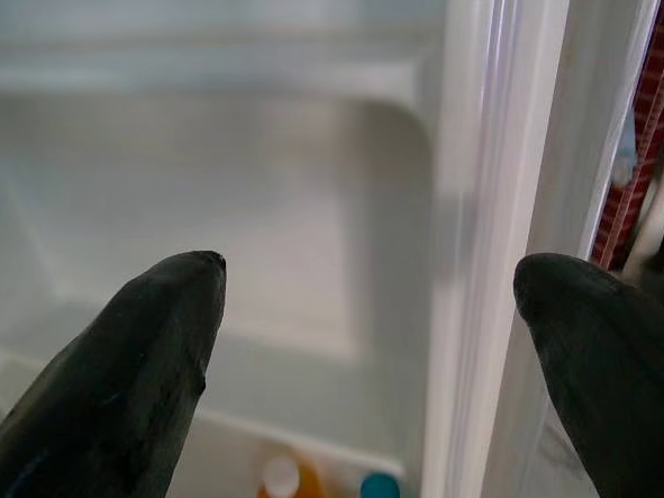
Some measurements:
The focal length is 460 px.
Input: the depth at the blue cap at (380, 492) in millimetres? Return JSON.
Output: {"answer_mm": 323}
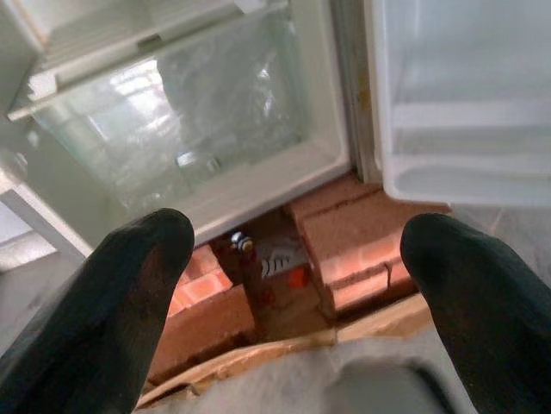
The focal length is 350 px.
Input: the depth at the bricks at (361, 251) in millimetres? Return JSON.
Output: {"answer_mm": 501}
